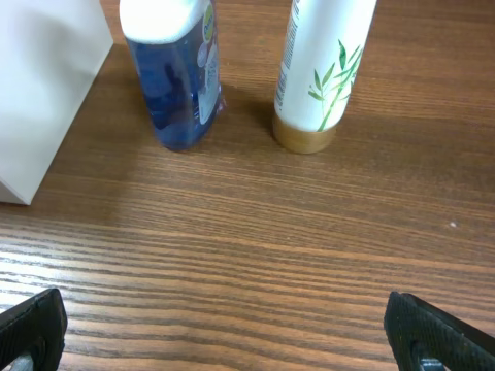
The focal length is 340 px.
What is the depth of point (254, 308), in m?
0.192
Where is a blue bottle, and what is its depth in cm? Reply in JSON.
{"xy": [169, 30], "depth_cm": 17.2}
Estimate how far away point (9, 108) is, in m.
0.197
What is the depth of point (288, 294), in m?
0.196
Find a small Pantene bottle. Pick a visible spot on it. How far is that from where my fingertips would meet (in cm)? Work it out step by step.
Where the fingertips would meet: pixel (233, 307), depth ≈ 9.5 cm
Small Pantene bottle: pixel (330, 22), depth ≈ 16.7 cm
Forward = object depth − fingertip depth = 16.7 − 9.5 = 7.2 cm
Right of the fingertips ≈ 4.9 cm
Down from the fingertips ≈ -11.6 cm
Distance = √(forward² + right² + down²) = √(7.2² + 4.9² + (-11.6)²) = 14.5 cm
